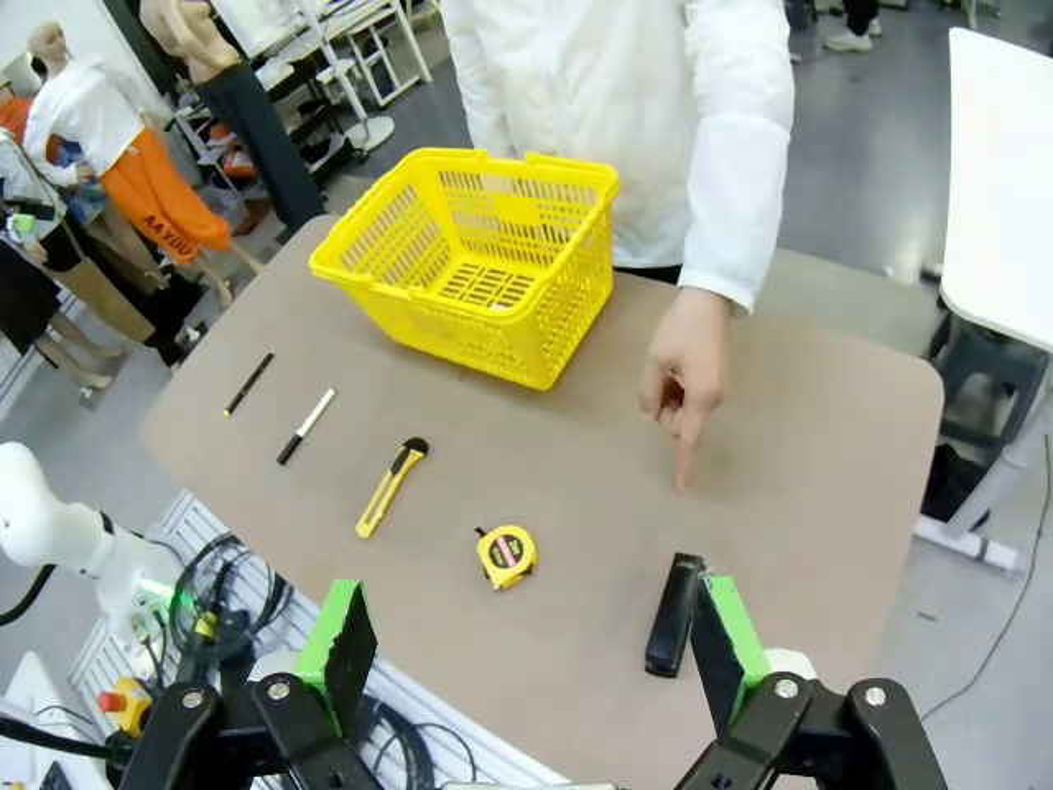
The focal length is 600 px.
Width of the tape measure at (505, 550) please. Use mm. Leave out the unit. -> 61
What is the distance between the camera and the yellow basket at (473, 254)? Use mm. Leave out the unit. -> 921
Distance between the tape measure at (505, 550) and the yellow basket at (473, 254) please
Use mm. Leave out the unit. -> 497
